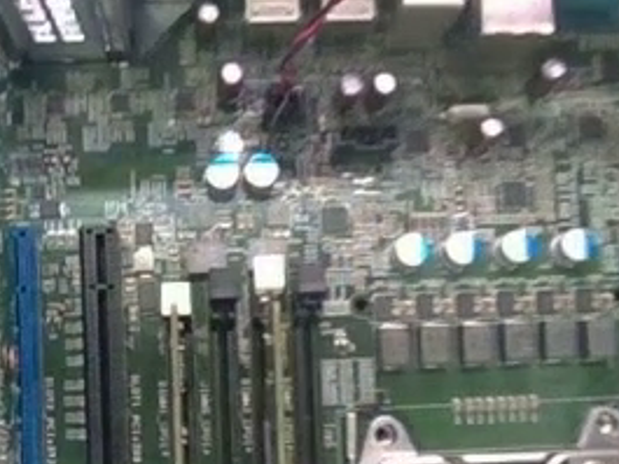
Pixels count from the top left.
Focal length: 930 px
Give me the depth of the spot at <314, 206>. around 0.233m
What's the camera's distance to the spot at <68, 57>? around 0.229m
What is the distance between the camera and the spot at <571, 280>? around 0.236m
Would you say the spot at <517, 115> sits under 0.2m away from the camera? no
